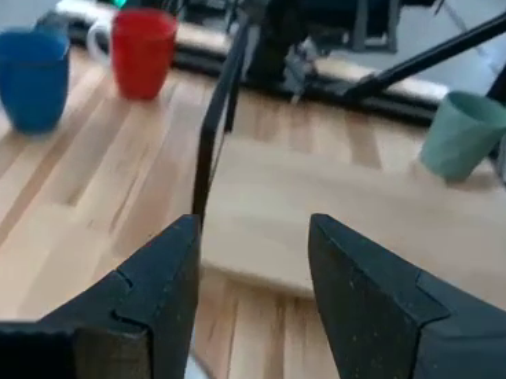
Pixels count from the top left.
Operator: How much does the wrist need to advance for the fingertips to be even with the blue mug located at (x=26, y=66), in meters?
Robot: 0.37 m along the approach axis.
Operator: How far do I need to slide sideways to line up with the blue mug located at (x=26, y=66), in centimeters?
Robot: 22 cm left, approximately.
